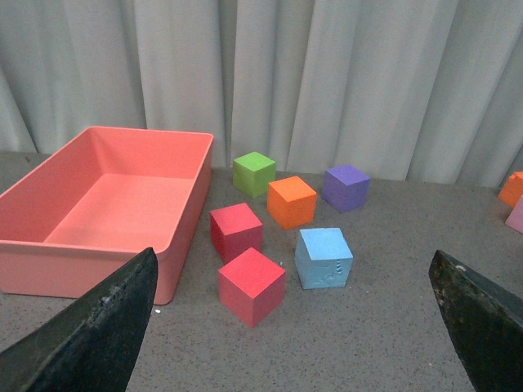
1. How much should the claw move across and up or down to aim at the pink cube at 251,282? Round it.
Left 2 centimetres, down 21 centimetres.
2. gripper pushed 10 centimetres where it points... still short of the pink cube at 251,282?
Yes.
